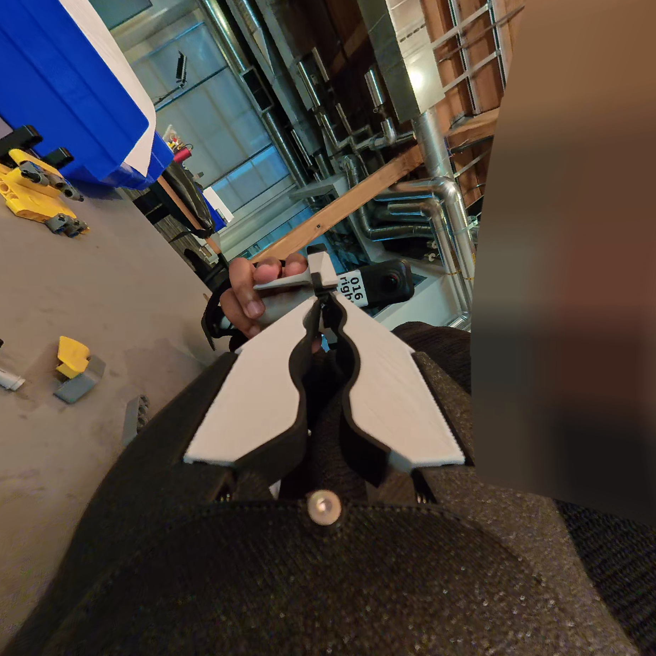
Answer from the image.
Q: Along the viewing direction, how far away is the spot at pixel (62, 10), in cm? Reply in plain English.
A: The image puts the spot at pixel (62, 10) at a depth of 23.3 cm.
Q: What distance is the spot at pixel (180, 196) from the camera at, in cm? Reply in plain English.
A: The camera sees the spot at pixel (180, 196) at a depth of 139.1 cm.
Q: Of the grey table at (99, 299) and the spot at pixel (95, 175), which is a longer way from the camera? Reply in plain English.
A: Of the two, the grey table at (99, 299) and the spot at pixel (95, 175), the farther is the spot at pixel (95, 175).
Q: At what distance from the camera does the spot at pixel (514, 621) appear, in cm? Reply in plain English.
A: Along the camera's viewing axis, the spot at pixel (514, 621) is 4.0 cm out.
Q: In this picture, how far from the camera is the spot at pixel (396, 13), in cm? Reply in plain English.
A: The spot at pixel (396, 13) sits 196.6 cm from the camera.
